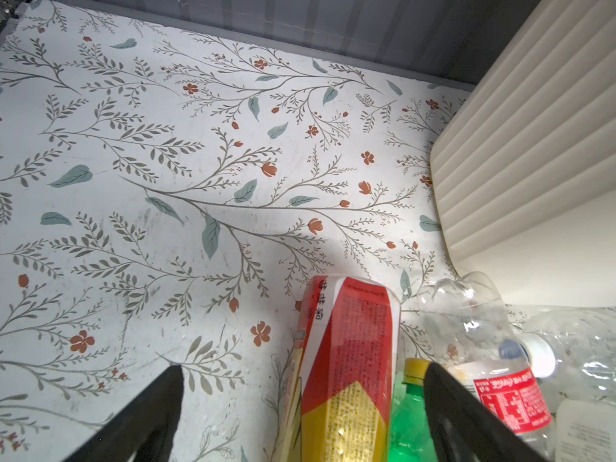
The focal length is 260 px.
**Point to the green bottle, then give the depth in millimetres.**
(408, 424), 179 millimeters

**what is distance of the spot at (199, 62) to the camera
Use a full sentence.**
The spot at (199, 62) sits 303 millimeters from the camera.

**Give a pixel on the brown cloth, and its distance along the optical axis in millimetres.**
No brown cloth in view, so I can't say.

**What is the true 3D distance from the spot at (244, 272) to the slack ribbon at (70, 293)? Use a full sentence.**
I'd need a view that shows the slack ribbon, and this one doesn't.

